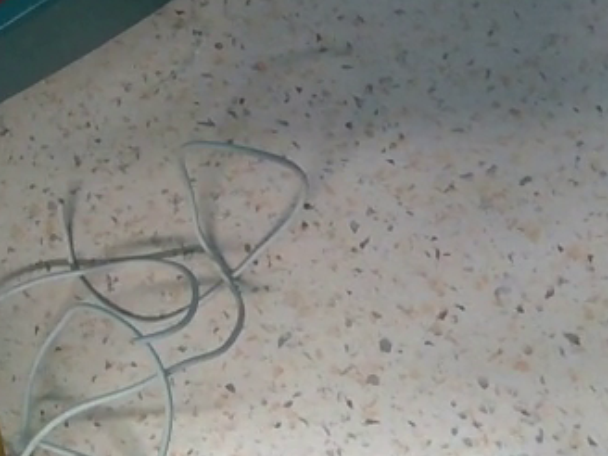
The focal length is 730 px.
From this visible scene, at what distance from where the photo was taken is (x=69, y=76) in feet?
0.718

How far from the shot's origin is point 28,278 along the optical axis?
226mm

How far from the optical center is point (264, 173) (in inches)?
8.18

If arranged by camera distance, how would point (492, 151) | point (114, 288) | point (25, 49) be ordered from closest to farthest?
point (25, 49) < point (492, 151) < point (114, 288)

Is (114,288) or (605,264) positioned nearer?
(605,264)

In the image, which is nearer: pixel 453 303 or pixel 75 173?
pixel 453 303

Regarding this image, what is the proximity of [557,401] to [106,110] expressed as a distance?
0.497 ft

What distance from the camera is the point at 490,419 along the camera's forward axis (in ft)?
0.650

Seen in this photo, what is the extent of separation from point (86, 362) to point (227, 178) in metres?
0.069

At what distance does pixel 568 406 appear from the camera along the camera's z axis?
0.193 metres

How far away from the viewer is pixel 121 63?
21.5 centimetres

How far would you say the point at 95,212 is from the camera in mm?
220

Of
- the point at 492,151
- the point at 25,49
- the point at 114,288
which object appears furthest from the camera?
the point at 114,288

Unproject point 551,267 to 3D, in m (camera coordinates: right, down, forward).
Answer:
(0.066, 0.011, 0.192)

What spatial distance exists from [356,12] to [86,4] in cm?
7.4

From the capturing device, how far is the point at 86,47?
0.651ft

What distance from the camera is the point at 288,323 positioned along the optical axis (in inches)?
8.22

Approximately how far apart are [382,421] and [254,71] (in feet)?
0.343

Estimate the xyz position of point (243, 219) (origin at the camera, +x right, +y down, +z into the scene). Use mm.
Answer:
(-17, -3, 210)

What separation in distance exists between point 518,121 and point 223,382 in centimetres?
11.1

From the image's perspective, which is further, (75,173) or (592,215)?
(75,173)

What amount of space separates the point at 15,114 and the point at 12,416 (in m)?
0.091

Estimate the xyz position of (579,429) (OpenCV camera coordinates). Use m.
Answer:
(0.073, 0.053, 0.193)
